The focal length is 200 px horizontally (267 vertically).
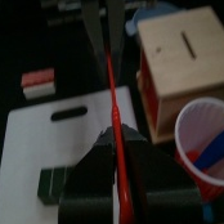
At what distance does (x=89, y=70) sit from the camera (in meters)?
0.530

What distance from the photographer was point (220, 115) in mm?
306

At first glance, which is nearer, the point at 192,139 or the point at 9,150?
the point at 192,139

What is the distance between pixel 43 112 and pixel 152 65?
26.5 cm

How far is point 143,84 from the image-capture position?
445 mm

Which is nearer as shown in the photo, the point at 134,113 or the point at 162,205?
the point at 162,205

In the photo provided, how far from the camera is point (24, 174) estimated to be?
0.389 metres

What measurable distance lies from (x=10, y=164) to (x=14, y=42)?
0.341m

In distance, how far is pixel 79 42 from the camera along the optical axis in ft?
1.959

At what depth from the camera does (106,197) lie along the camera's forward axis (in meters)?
0.073

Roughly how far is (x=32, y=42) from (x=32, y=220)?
0.419 metres

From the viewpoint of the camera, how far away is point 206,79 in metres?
0.325

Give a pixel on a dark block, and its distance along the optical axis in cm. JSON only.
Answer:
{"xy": [57, 182], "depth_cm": 33.8}

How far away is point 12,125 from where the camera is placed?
0.453 metres

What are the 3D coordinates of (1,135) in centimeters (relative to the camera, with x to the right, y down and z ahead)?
(-24.3, 4.0, 44.1)

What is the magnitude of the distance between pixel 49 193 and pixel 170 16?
342mm

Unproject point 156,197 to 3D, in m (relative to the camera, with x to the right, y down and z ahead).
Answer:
(0.016, 0.023, 0.072)

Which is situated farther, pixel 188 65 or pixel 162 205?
pixel 188 65
